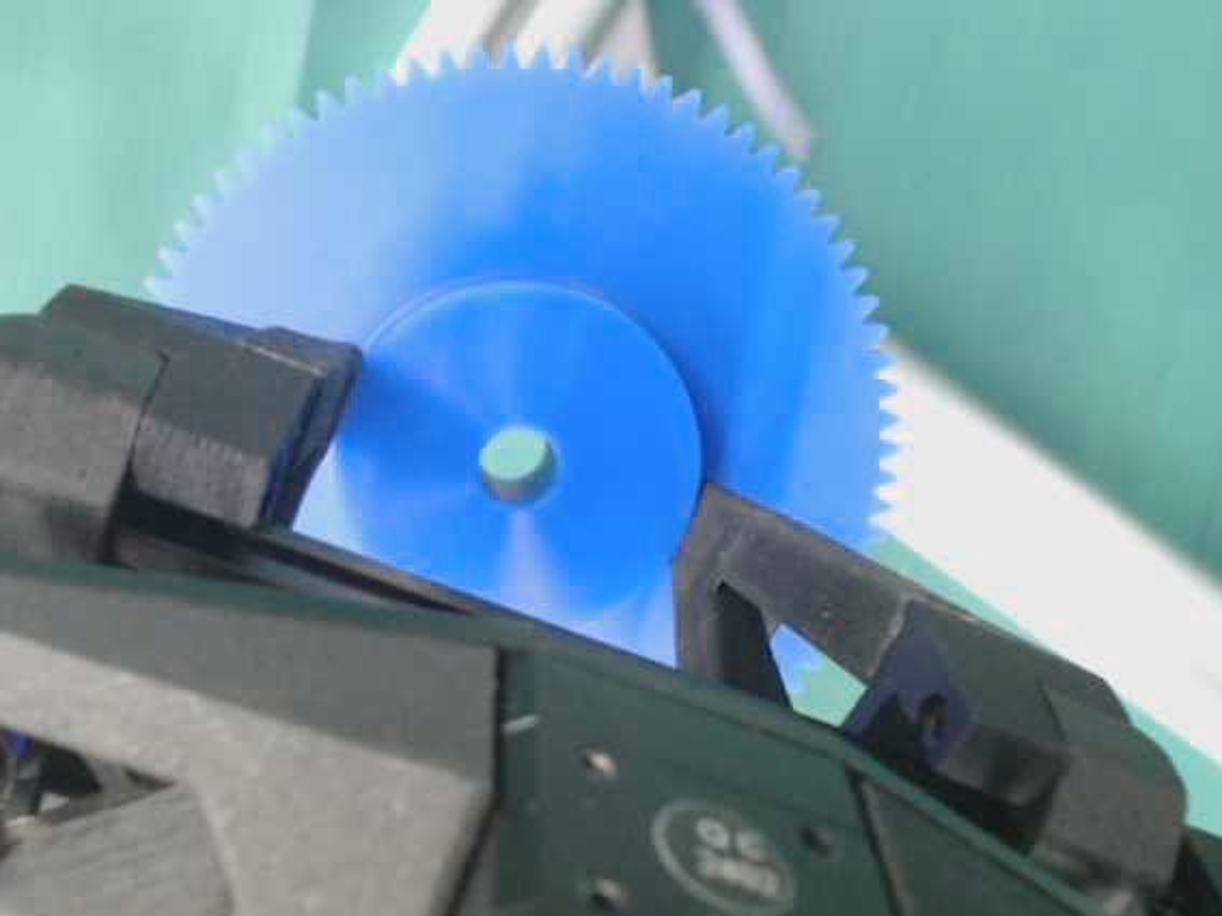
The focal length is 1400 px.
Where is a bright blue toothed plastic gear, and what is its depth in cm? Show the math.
Position in the image: (550, 248)
Edge pixels: (385, 77), (672, 551)
Size in the image = √((672 - 385)² + (551 - 77)²) = 554 px
True size ≈ 6.8 cm
Distance from the camera = focal length × true size / size in the image = 1400 × 6.8 / 554 = 17.2 cm
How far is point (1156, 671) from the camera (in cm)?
30.4
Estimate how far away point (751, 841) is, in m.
0.093
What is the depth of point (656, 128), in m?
0.173
